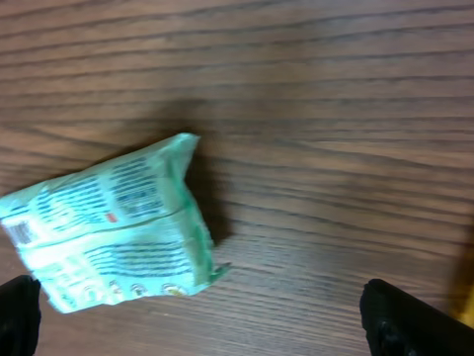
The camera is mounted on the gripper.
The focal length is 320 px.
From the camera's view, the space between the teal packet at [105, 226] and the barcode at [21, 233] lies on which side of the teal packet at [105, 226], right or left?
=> left
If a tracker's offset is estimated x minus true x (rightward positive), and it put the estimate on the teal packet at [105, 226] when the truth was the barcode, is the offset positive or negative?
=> positive
